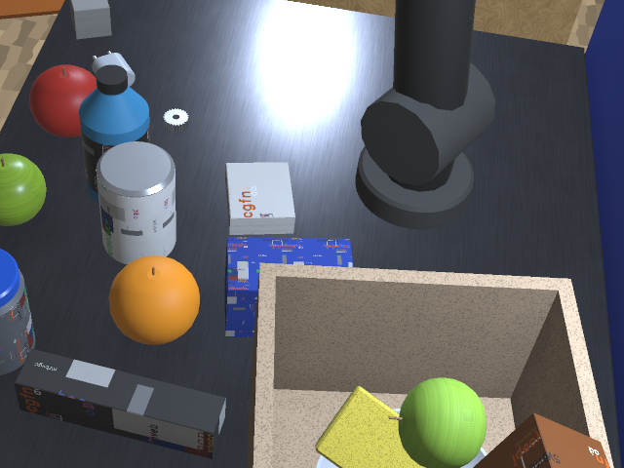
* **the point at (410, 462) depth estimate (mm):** 807
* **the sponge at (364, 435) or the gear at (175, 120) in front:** sponge
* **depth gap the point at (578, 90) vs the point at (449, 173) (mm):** 185
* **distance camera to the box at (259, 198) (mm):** 1064
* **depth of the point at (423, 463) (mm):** 762
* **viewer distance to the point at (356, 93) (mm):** 1232
